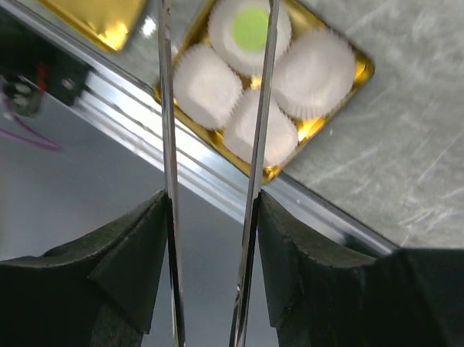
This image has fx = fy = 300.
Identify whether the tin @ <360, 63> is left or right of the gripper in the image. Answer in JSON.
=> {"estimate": "right"}
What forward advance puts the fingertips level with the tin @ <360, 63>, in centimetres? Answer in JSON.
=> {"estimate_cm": 18.6}
